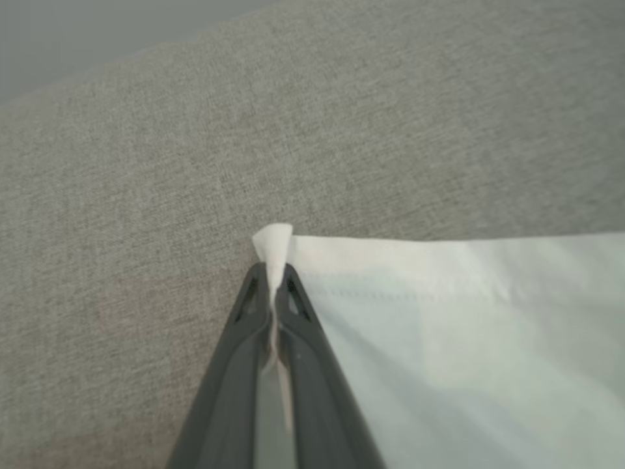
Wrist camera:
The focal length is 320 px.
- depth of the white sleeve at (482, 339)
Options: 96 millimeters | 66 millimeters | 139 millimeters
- 96 millimeters
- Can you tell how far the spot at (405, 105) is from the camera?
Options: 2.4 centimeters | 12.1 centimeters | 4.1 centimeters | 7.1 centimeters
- 12.1 centimeters
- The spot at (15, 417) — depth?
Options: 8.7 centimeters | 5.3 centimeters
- 8.7 centimeters
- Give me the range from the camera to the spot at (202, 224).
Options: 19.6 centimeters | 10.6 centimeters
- 10.6 centimeters
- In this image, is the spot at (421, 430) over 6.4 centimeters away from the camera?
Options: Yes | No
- Yes
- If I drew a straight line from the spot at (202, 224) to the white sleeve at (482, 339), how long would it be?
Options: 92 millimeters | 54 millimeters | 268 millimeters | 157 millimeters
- 92 millimeters
